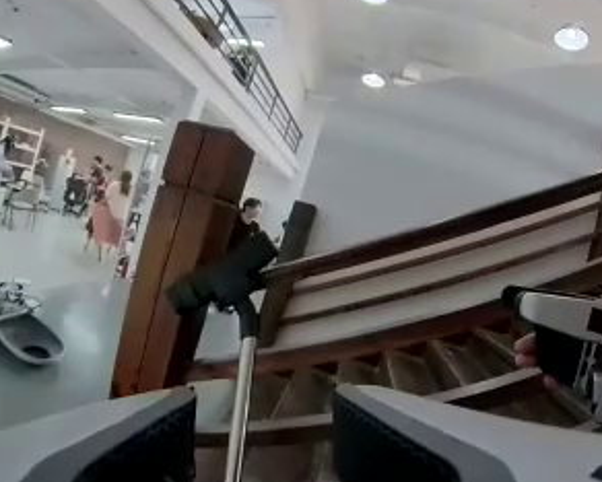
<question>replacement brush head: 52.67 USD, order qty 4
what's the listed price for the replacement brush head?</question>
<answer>The replacement brush head is listed at 52.67 USD.</answer>
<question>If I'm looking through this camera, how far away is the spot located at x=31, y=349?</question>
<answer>Around 1.34 metres.</answer>
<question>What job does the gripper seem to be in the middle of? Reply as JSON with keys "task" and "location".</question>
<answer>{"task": "cleaning with a vacuum-like tool", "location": "wooden staircase"}</answer>
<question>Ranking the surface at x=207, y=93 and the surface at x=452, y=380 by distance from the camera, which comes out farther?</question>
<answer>The farther one is the surface at x=207, y=93.</answer>
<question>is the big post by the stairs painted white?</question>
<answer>No, it's brown wood.</answer>
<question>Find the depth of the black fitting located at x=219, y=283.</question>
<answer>Somewhere near 0.61 metres.</answer>
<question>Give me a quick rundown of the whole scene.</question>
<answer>Gripper jaws are at the bottom of the view, with a metal pole and dark head sticking up in front of a curved wooden staircase. Off to the left is a bright open room with a few people and some chairs, and a railed upper level runs above. Another person is partly visible behind the wooden post.</answer>
